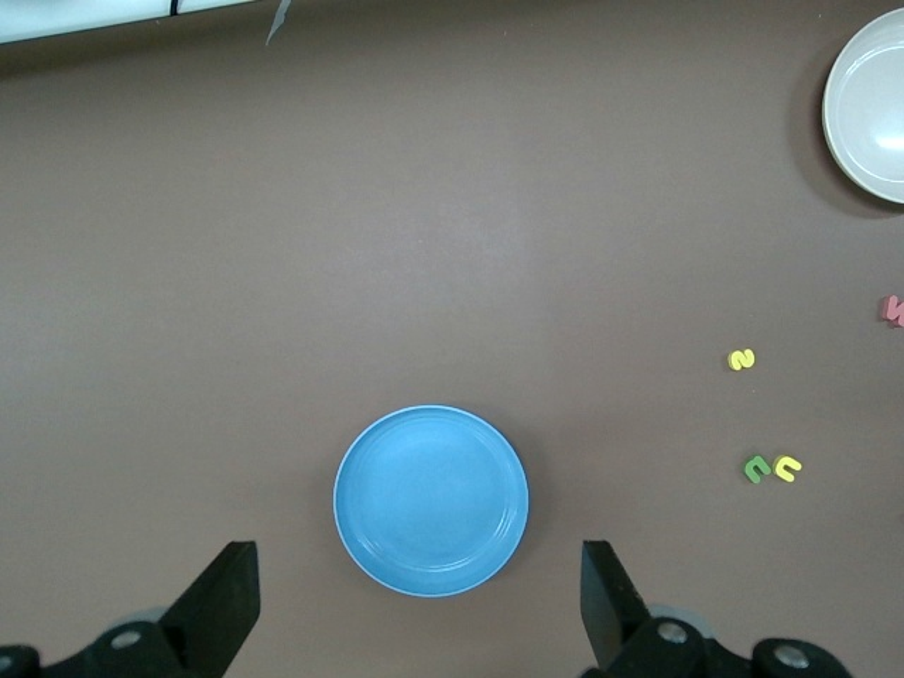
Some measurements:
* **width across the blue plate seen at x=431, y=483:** 19.8 cm
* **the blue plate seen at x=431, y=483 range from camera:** 57.1 cm
